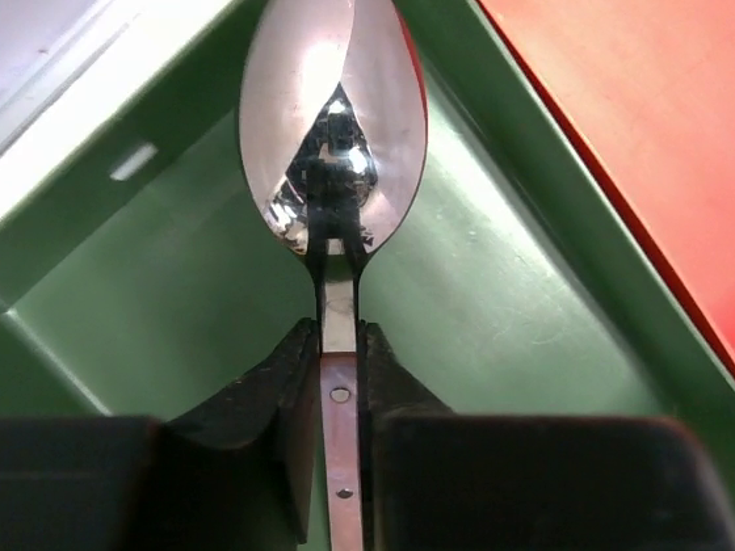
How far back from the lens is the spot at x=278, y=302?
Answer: 187 mm, roughly.
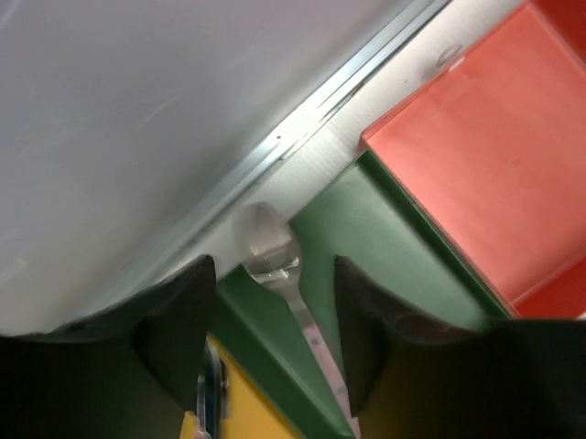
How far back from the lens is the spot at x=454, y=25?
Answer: 299 mm, roughly.
